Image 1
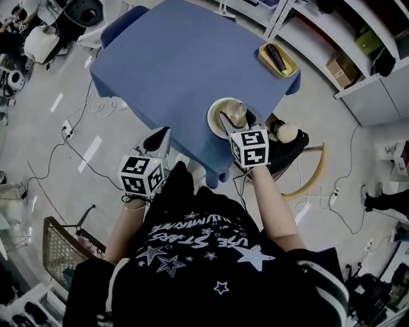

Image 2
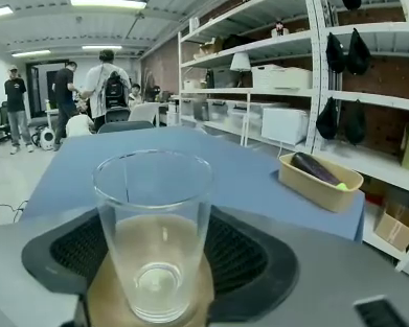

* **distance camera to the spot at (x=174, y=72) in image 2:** 355 centimetres
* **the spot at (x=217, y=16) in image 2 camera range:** 206 centimetres
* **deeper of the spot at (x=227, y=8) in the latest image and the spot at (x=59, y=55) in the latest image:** the spot at (x=59, y=55) in the latest image
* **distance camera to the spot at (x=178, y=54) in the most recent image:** 321 centimetres
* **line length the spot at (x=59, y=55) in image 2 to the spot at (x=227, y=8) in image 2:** 541 centimetres
